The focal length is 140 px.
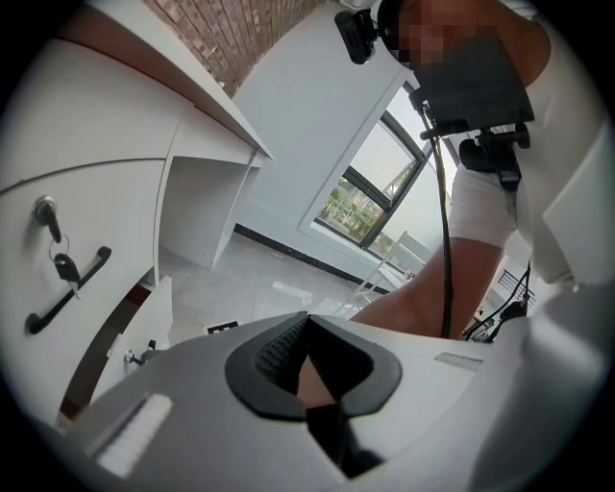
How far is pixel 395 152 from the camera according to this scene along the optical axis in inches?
59.05

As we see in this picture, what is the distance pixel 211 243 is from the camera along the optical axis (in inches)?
28.85

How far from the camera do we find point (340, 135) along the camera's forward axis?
1.06 meters

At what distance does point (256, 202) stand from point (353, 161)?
3.857 ft

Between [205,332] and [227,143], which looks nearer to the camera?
[227,143]

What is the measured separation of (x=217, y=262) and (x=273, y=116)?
3.924ft

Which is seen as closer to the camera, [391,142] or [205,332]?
[205,332]

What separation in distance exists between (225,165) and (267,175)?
61.5 centimetres

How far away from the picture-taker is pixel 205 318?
0.56 metres

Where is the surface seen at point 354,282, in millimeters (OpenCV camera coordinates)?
(635, 538, 1860)

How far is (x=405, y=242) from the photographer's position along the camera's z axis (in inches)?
44.26

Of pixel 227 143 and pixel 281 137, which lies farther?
pixel 281 137

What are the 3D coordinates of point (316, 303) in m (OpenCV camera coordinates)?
(0.080, 0.496, 1.138)

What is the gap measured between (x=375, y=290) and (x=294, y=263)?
1426mm

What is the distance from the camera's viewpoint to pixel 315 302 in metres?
1.14

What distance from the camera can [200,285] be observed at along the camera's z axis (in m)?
0.68

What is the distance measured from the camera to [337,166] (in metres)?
1.19
